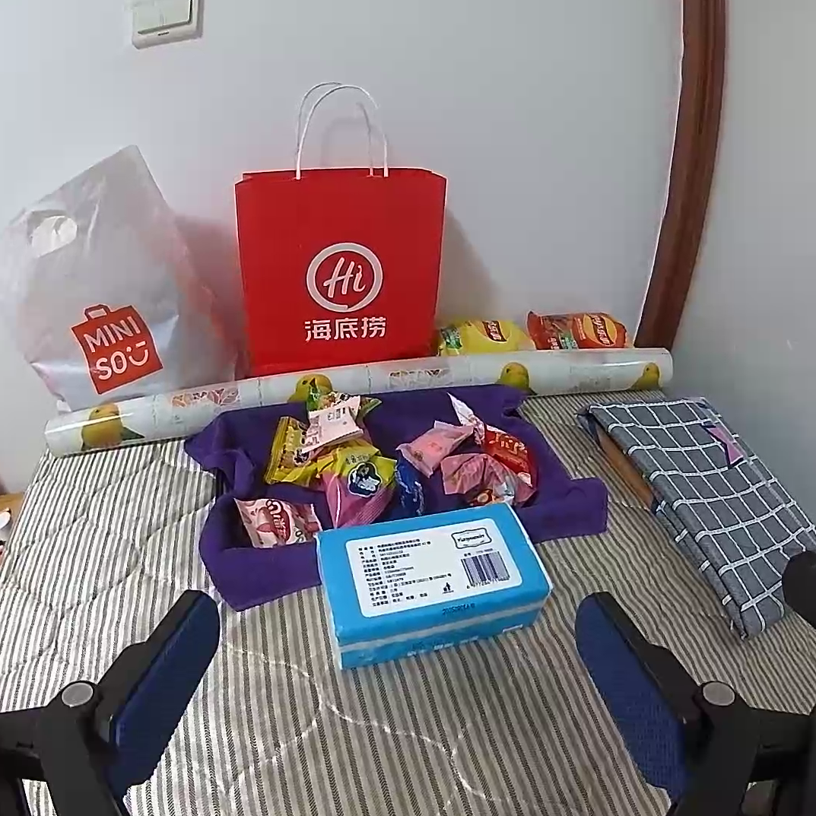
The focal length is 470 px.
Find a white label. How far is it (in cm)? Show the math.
Position in the image: (433, 581)
Opposite edges: (353, 580), (508, 550)
Apparent span = sqrt((508 - 353)**2 + (580 - 550)**2) = 158 px
Actual span ~ 11.5 cm
Distance = focal length * actual span / apparent span = 470 * 11.5 / 158 = 34.2 cm
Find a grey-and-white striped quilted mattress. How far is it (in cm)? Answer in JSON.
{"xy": [405, 775], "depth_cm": 25.9}
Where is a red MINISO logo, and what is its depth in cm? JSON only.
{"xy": [116, 350], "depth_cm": 44.5}
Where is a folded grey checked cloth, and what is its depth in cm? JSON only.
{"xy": [709, 494], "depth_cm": 44.5}
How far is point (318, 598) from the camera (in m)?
0.365
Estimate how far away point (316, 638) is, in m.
0.336
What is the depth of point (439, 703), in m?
0.302
